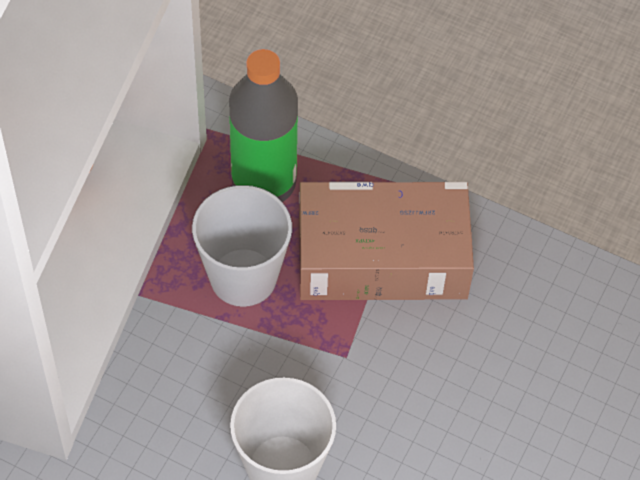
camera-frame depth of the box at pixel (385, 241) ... 1.64 m
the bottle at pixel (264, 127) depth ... 1.61 m
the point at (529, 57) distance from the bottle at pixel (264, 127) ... 1.29 m
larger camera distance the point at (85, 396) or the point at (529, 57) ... the point at (529, 57)
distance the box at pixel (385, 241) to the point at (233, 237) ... 0.15 m
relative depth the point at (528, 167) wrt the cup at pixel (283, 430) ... 1.13 m
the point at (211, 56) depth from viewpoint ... 2.82 m
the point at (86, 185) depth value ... 1.72 m
